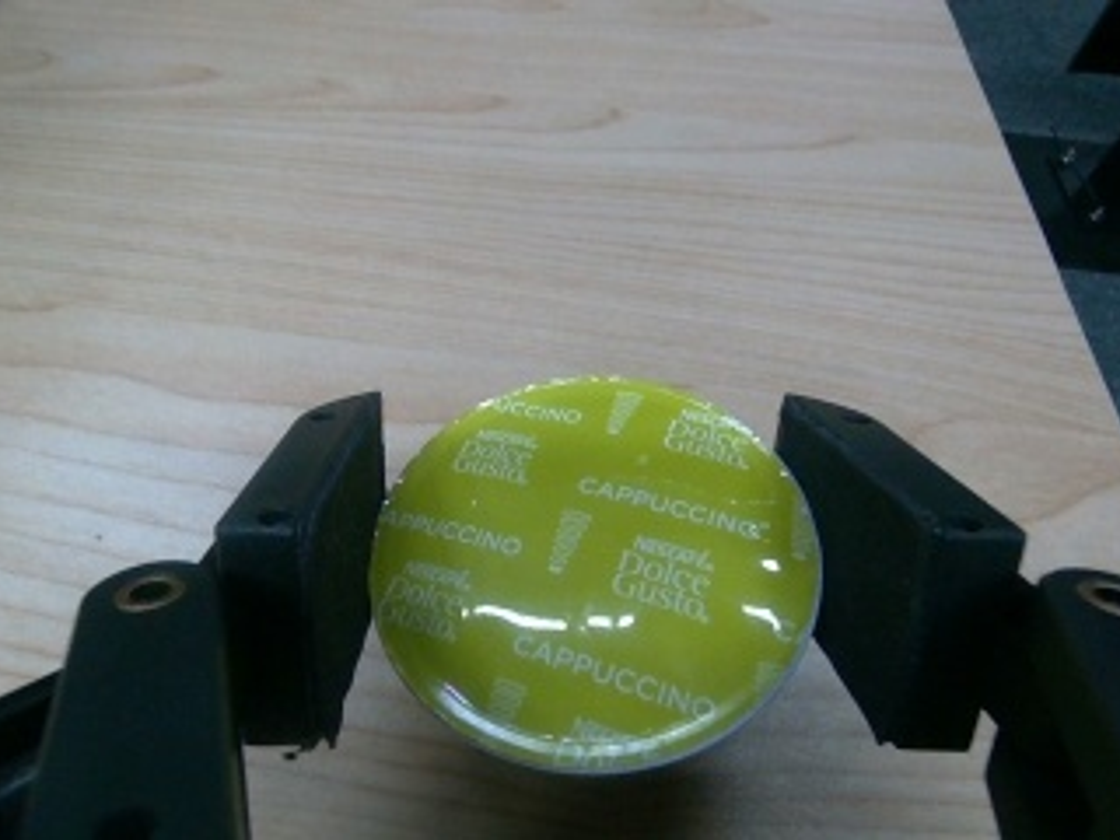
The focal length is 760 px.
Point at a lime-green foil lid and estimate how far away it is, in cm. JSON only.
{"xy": [593, 572], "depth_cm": 7.5}
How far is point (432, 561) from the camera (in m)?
0.080
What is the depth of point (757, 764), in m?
0.114
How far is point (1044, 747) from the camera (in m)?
0.063
